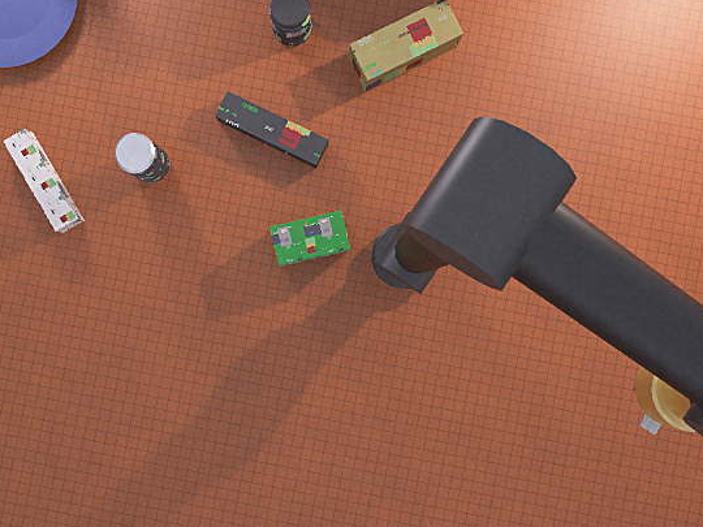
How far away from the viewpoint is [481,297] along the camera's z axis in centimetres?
129.9

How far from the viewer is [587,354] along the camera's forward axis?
1.30m

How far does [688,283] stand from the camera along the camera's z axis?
1313 mm

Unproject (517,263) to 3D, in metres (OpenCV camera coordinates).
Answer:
(0.118, 0.000, 0.520)

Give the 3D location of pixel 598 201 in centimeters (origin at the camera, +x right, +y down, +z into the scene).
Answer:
(43.9, -11.1, 131.1)

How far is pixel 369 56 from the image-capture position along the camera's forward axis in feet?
4.03

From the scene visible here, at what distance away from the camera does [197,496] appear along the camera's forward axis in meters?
1.27

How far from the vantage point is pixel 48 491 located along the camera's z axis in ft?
4.14

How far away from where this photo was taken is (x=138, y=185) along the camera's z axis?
128.2 centimetres

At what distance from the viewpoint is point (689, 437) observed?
1.31 metres

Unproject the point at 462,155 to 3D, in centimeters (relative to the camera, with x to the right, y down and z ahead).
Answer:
(7.9, -7.7, 51.9)

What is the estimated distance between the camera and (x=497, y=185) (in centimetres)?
49.9
